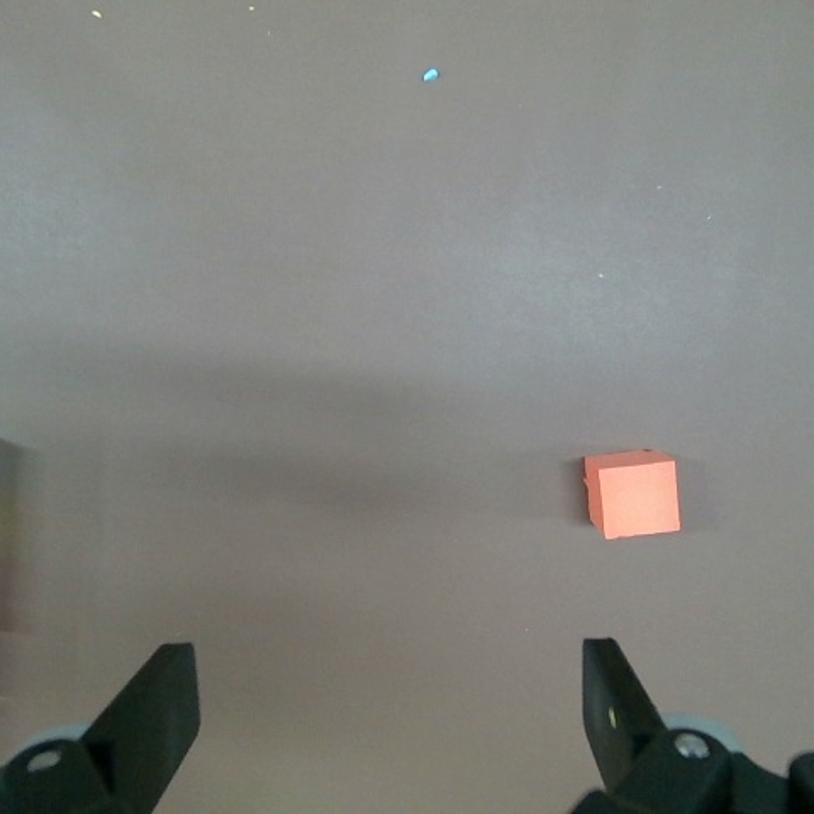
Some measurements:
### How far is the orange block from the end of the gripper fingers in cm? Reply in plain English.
Straight-line range from the fingertips to the orange block: 39.4 cm.

